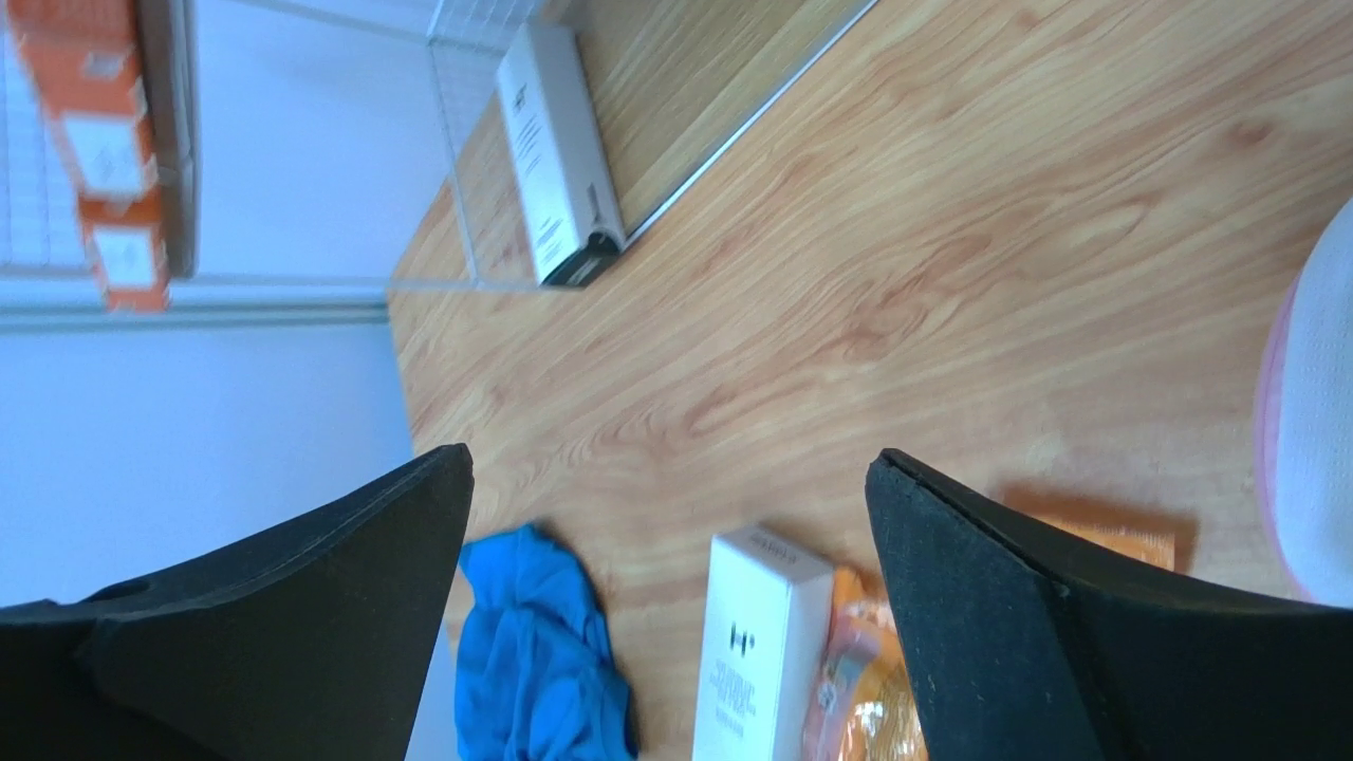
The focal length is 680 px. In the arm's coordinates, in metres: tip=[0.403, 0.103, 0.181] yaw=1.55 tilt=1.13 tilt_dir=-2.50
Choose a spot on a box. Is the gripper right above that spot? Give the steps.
Box: at (767, 604)
Spot straight below the gripper: (1032, 398)
Gap right in the image ≈ -0.103 m
Gap up in the image ≈ -0.104 m
Image right, in the arm's axes = (cos(yaw), sin(yaw)) = (cos(1.55), sin(1.55)) = (0.021, 1.000)
Image up, in the arm's axes = (-sin(yaw), cos(yaw)) = (-1.000, 0.021)
Move = gap right × image right + gap up × image up = -0.103 × (0.021, 1.000) + (-0.104) × (-1.000, 0.021) = (0.102, -0.105) m
Goal = tip + move = (0.403, 0.103) + (0.102, -0.105) = (0.505, -0.002) m
Distance to move = √(0.102² + (-0.105)²) = 0.146 m
Lined up (within 0.02 m)? 0.146 ≥ 0.02, so no
